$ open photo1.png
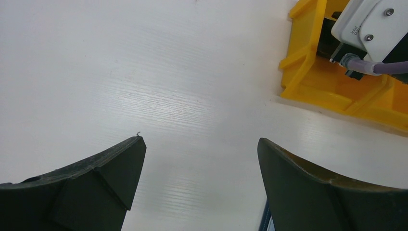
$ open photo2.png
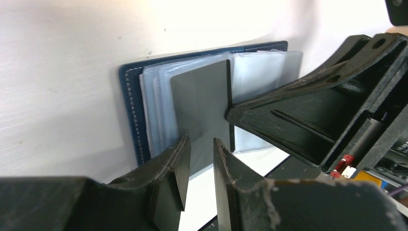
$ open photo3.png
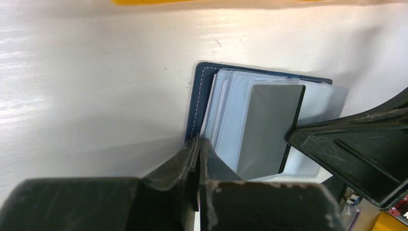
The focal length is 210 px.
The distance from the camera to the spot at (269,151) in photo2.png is 27.2 centimeters.
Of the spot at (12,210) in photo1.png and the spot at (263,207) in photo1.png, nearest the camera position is the spot at (12,210) in photo1.png.
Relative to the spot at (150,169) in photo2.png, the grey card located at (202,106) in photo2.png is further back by 6.7 centimeters.
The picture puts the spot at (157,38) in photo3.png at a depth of 11.2 centimeters.
